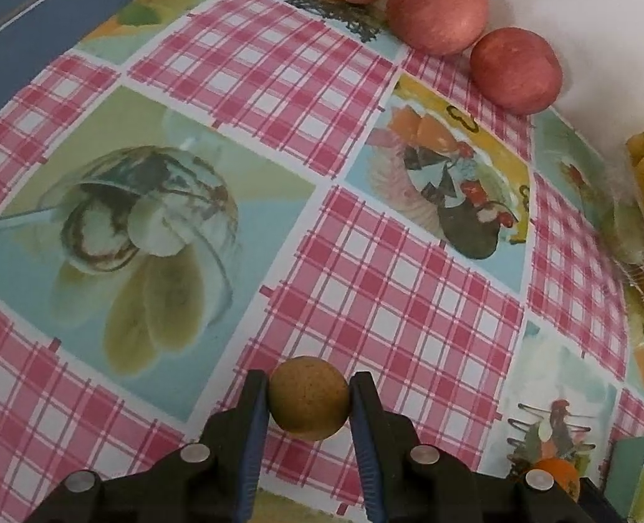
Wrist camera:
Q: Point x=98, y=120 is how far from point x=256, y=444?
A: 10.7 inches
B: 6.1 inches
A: B
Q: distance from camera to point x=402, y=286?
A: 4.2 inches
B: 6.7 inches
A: B
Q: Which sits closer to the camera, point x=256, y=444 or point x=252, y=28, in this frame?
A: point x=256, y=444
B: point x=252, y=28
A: A
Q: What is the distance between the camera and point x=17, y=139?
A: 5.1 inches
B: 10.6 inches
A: A
